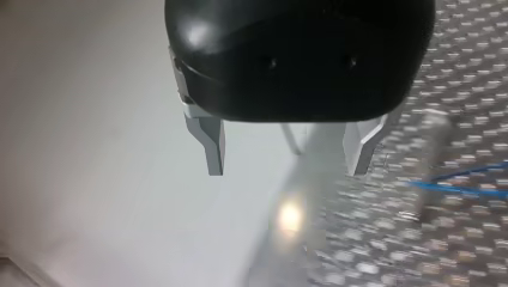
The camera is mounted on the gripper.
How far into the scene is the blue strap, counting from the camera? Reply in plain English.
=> Seen from the camera, the blue strap lies at a depth of 305 millimetres.
